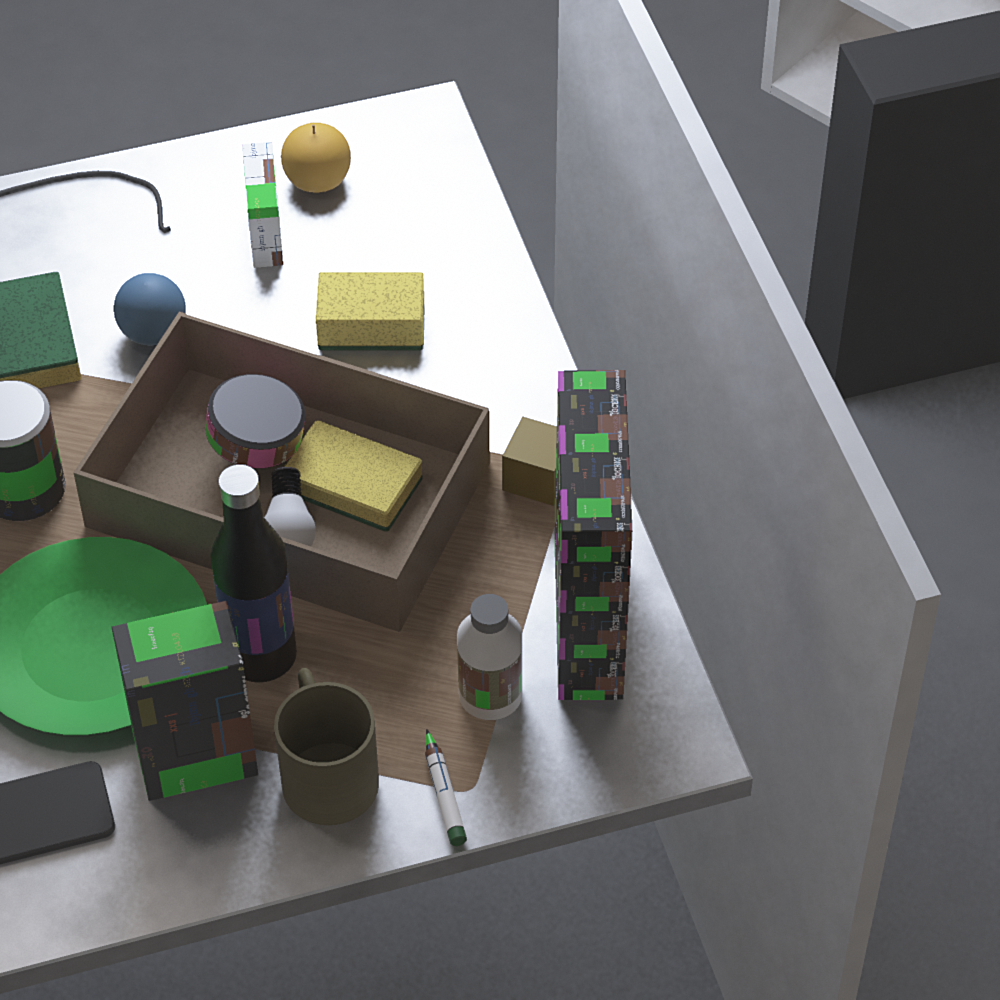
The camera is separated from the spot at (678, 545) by 9 feet.
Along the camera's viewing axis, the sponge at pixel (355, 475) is 8 feet out.
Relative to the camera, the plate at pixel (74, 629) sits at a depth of 7 feet.
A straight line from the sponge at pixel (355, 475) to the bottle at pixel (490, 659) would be 1 foot long.
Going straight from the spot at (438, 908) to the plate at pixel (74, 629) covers 3 feet.
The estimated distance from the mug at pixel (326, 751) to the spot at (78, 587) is 1 foot.
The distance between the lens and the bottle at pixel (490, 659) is 7 feet.
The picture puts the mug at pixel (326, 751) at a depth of 7 feet.
